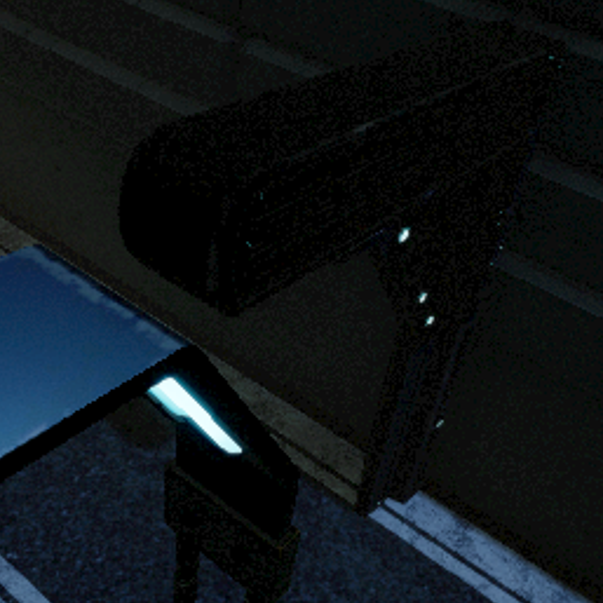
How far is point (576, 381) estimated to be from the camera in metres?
6.45

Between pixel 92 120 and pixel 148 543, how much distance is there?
16.5ft

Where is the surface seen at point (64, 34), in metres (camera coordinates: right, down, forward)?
(-2.72, -3.09, 8.89)

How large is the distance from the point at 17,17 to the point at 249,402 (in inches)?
217

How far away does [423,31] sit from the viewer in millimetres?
6068

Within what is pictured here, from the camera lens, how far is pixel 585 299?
20.2ft

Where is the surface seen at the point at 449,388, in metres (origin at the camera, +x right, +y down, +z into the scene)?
(1.43, 0.83, 7.12)

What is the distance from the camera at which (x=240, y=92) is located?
7555 mm

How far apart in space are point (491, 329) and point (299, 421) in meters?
3.01

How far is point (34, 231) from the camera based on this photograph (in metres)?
11.5

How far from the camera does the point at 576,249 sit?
597cm

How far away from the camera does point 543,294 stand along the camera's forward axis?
632 cm

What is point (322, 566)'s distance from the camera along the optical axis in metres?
7.34

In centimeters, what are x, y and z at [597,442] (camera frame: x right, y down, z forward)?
(274, 130, 680)

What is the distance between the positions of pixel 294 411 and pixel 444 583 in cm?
270

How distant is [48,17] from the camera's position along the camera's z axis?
29.4 feet

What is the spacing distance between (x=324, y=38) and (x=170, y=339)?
6.09 meters

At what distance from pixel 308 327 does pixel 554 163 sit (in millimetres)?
3584
